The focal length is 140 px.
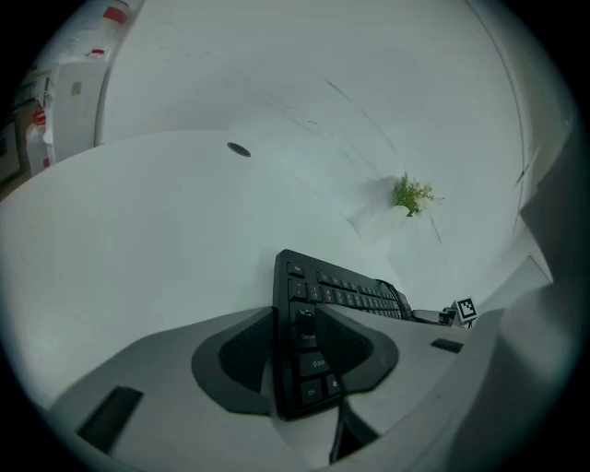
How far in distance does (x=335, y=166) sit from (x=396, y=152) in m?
0.237

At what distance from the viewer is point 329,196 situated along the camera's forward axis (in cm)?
49.5

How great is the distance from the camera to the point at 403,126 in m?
0.329

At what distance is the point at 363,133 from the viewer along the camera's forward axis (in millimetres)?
361

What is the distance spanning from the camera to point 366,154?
0.400 metres

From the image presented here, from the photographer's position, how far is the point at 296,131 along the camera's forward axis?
370mm

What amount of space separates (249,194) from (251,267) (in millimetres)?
136

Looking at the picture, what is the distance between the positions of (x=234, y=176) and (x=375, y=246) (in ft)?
2.131

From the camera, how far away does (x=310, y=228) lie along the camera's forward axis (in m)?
0.290

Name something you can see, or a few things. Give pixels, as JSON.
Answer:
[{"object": "keyboard", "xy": [309, 360]}]

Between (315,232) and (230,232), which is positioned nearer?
(230,232)

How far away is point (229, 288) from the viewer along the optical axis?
0.116m

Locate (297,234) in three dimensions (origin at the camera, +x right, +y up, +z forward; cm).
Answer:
(0.1, 0.3, 24.5)

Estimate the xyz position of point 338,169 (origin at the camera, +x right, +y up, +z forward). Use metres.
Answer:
(0.143, 0.228, 0.435)

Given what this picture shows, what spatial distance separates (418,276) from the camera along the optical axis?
0.808m

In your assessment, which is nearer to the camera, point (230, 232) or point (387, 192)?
point (230, 232)

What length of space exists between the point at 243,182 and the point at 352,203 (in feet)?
1.357

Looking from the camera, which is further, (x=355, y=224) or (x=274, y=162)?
(x=355, y=224)
